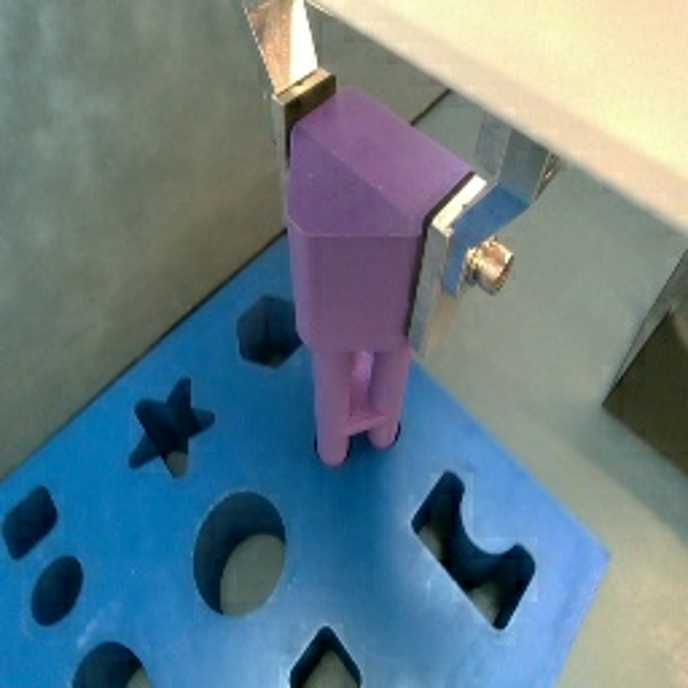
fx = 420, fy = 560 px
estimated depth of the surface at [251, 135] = 33.6 cm
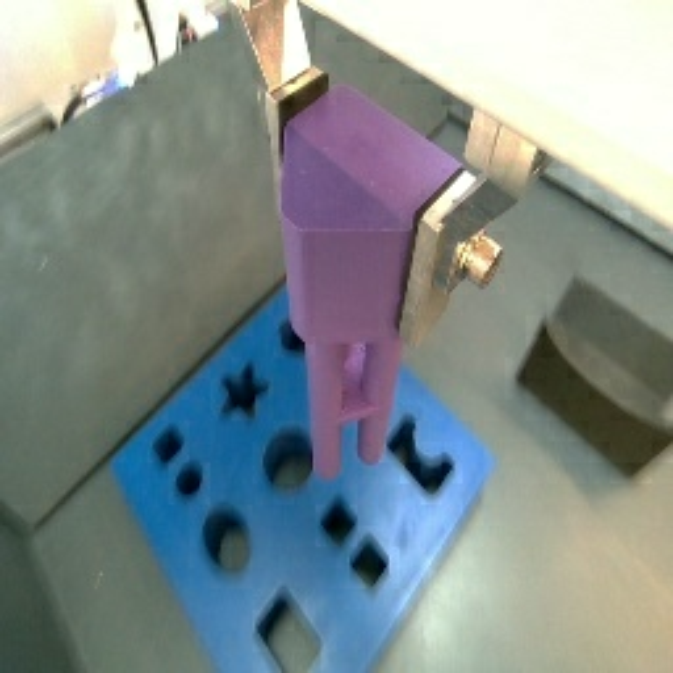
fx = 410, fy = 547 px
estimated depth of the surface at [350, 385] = 20.6 cm
